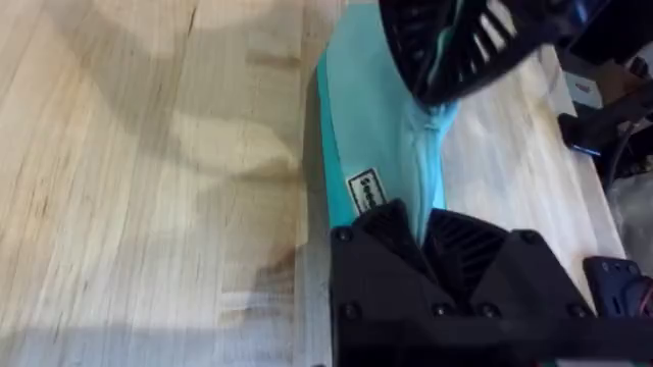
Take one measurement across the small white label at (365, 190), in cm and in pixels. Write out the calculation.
Actual size ≈ 1.7 cm
Opposite edges: (352, 196), (381, 185)
Size in the image = √((381 − 352)² + (196 − 185)²) = 31 px
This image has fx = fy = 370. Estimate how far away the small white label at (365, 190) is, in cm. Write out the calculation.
Distance = focal length × actual size / size in the image = 370 × 1.7 / 31 = 20.3 cm
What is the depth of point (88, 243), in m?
0.207
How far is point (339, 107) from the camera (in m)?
0.225
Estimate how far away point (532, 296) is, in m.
0.126
